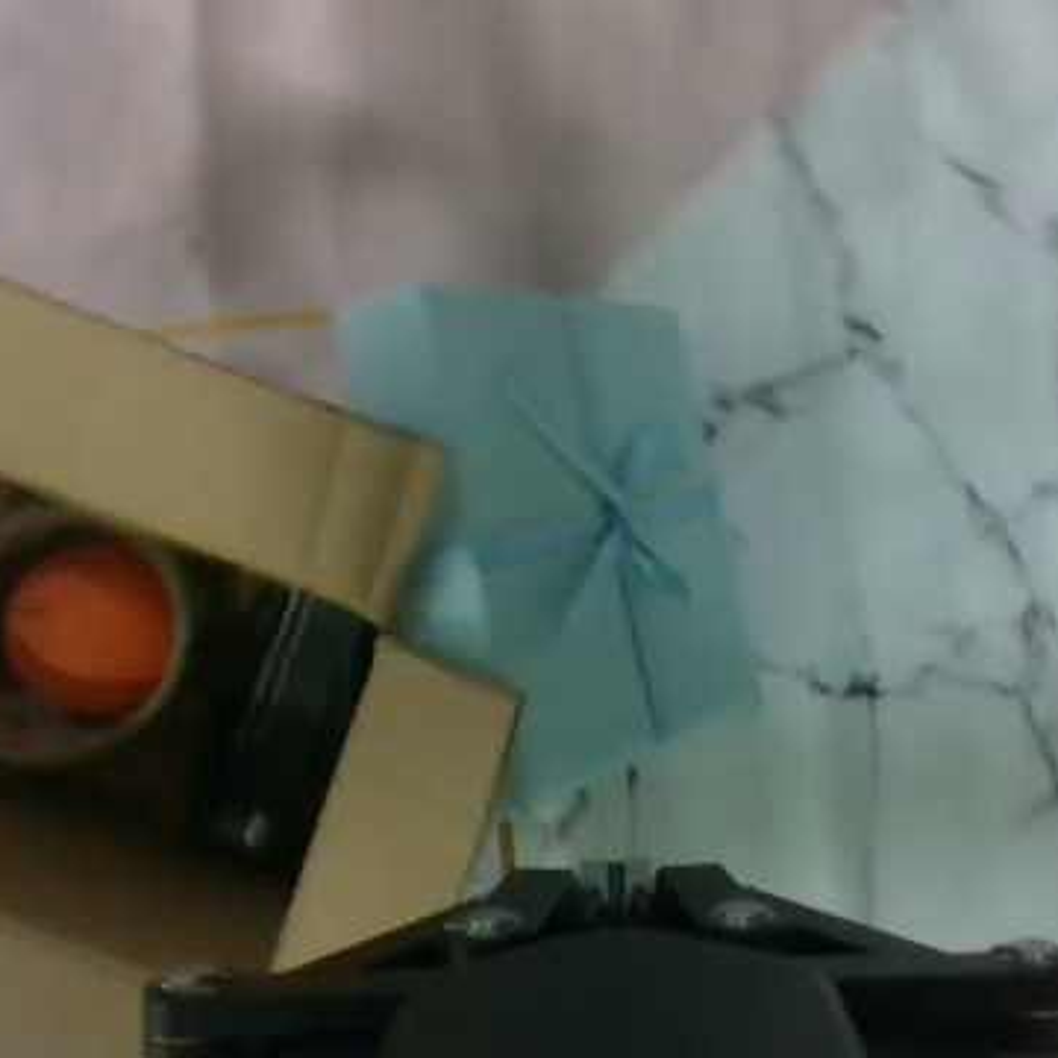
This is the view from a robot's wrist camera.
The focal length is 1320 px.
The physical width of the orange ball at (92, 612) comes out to 5.4 cm.
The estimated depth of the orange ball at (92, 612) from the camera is 44.2 cm.
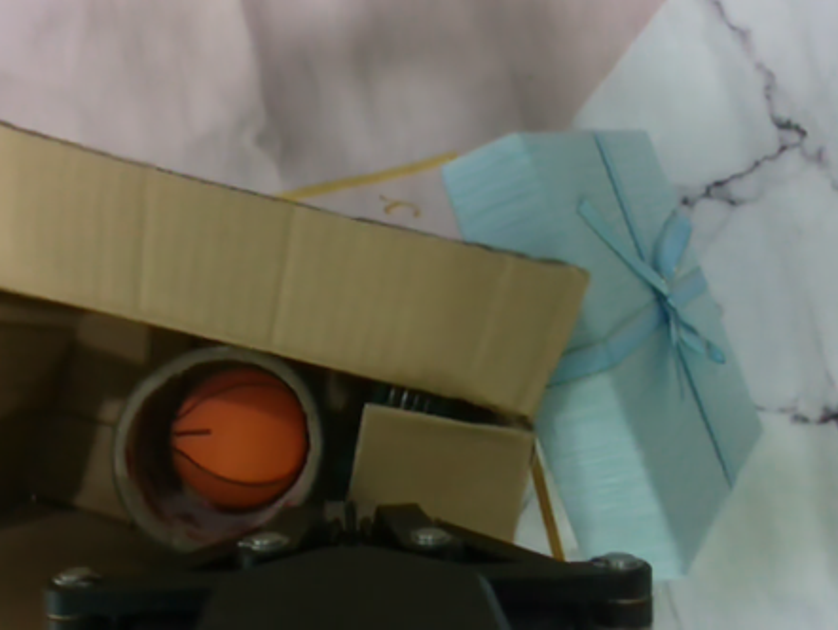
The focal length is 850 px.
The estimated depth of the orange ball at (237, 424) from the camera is 35.8 cm.
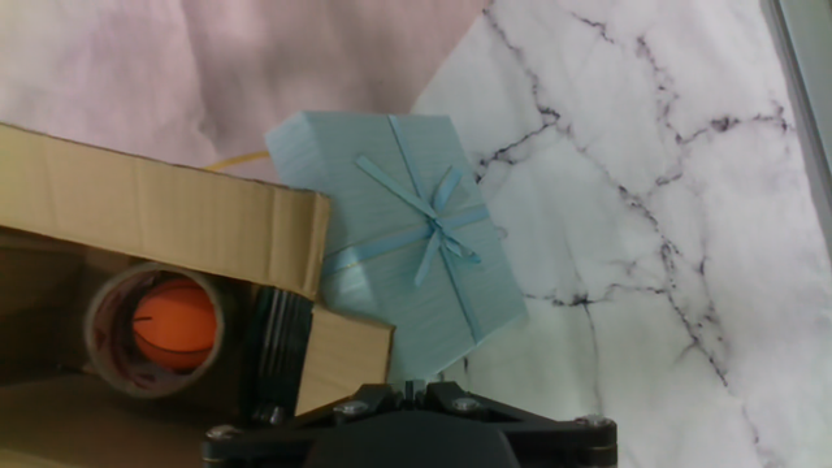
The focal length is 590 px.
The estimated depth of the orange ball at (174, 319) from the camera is 37.5 cm.
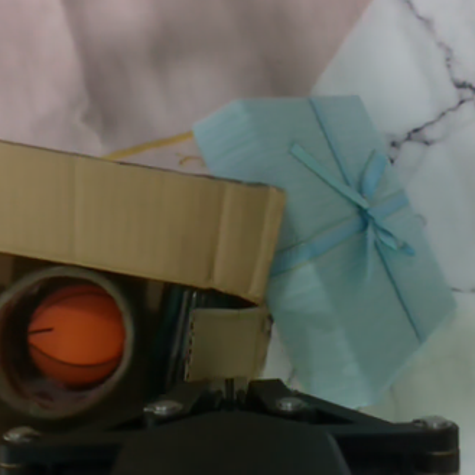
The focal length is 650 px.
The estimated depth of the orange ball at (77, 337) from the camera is 37.7 cm.
